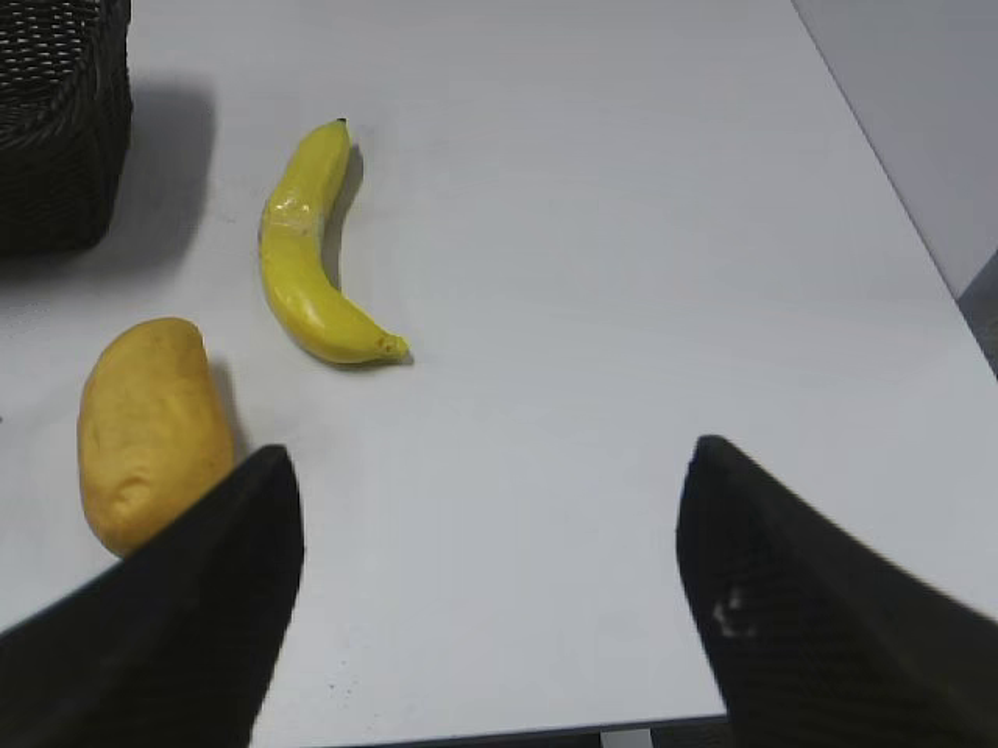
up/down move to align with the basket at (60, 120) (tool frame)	up: 1.9 centimetres
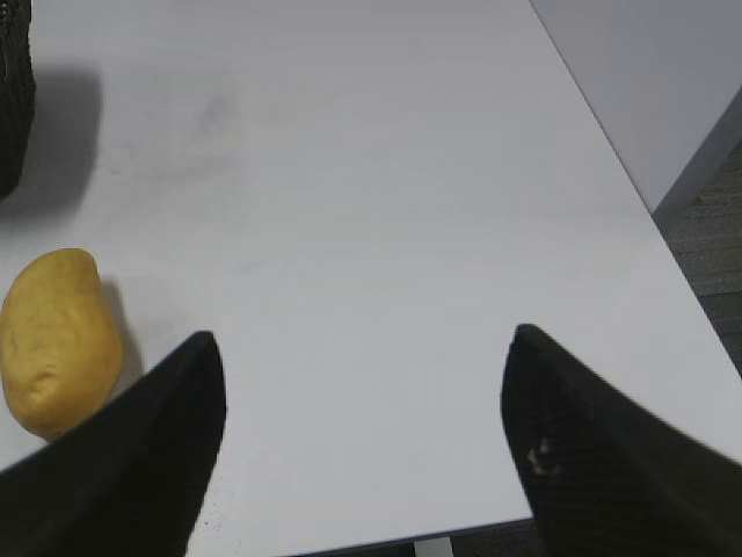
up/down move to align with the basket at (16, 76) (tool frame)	up: 2.3 centimetres
